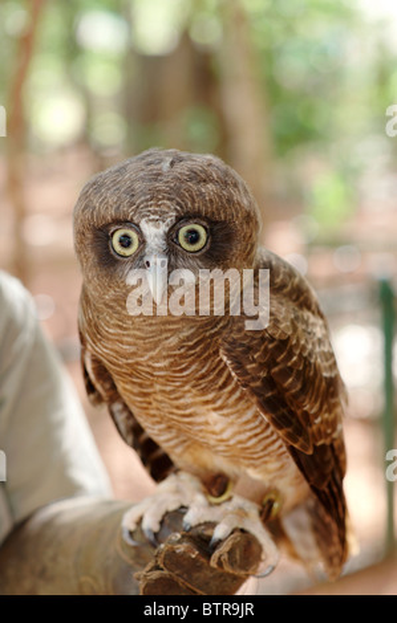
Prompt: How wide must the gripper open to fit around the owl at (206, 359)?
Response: 0.21 meters.

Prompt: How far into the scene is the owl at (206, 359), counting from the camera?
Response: 0.91 meters.

